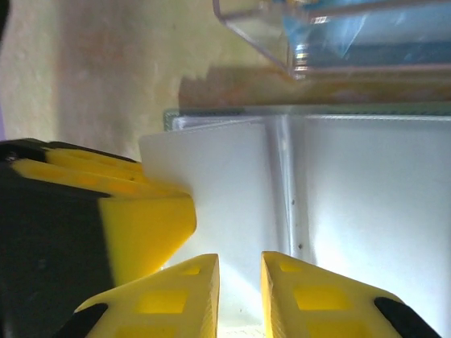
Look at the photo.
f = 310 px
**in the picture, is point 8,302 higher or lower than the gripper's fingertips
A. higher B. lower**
B

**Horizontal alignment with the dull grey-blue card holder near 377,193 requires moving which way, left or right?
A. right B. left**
A

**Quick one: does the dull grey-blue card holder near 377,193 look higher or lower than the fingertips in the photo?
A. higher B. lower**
A

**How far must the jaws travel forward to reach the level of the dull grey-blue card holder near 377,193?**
2.2 cm.

